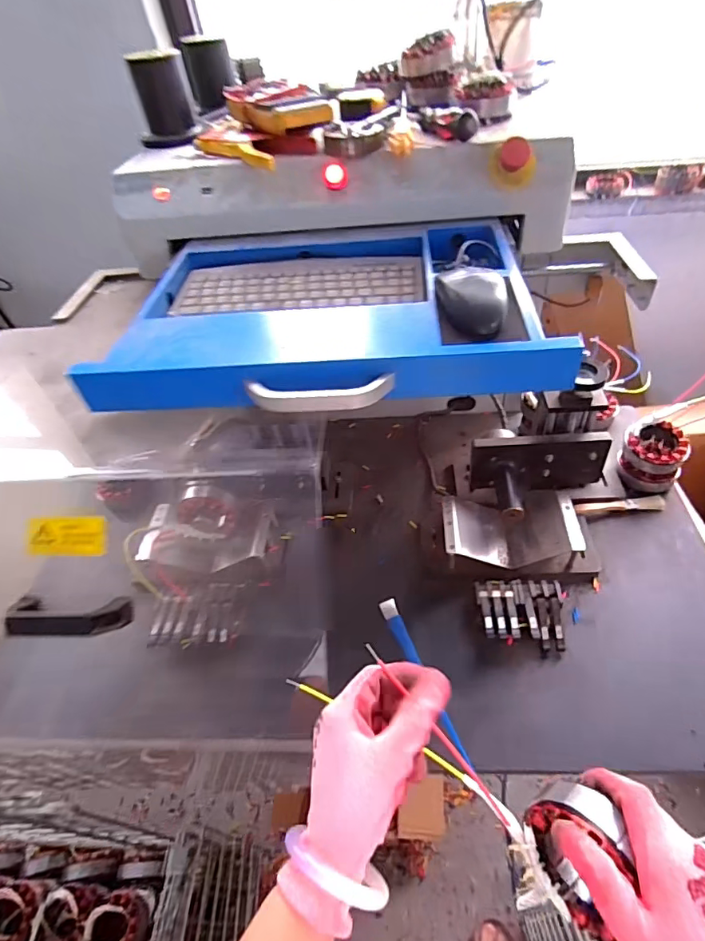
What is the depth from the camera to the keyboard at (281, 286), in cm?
58.9
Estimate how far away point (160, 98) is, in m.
0.65
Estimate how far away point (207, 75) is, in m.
0.77
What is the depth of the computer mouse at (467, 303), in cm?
47.4
